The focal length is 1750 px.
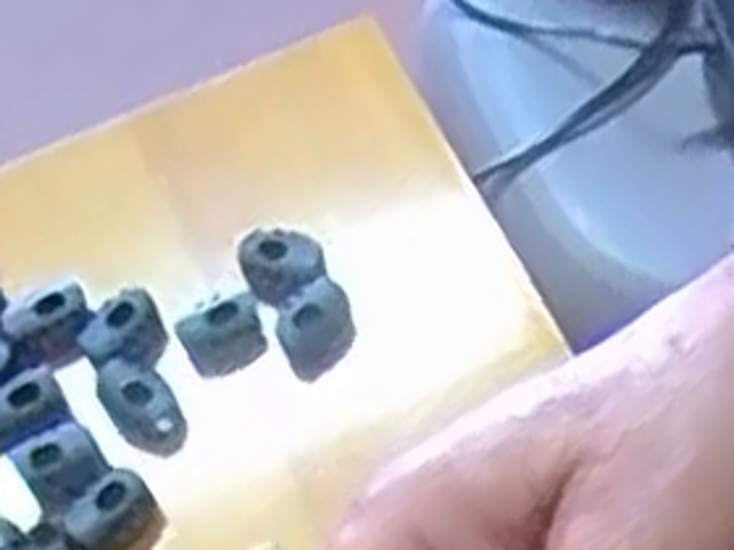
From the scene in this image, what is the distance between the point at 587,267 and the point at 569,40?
0.379 ft

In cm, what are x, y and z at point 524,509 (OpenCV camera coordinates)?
(2.8, 4.1, 30.4)

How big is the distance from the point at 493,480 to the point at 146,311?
0.537 feet

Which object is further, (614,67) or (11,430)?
(614,67)

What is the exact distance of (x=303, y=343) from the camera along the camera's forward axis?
1.427 feet

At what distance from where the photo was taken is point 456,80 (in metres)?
0.74

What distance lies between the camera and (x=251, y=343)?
440mm

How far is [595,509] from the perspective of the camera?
11.61 inches

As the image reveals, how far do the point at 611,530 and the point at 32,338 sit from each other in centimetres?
20.0

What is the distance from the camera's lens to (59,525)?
16.46 inches

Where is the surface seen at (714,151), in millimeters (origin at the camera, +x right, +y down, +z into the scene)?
(141, -50, 706)

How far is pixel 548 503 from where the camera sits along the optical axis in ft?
1.00

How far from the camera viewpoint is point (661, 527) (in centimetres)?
29.1

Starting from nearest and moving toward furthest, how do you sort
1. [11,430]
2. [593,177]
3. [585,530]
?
[585,530] → [11,430] → [593,177]

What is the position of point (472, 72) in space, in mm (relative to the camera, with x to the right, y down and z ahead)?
(45, -86, 743)

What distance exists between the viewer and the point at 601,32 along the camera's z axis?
0.74 meters

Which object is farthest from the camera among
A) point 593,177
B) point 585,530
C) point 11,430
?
point 593,177

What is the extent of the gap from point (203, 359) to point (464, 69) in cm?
33.6

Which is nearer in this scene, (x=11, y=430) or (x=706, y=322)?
(x=706, y=322)

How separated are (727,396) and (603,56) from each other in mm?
447

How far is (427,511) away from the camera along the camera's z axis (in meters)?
0.31

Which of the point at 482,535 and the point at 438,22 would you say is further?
the point at 438,22

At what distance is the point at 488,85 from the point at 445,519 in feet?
1.48
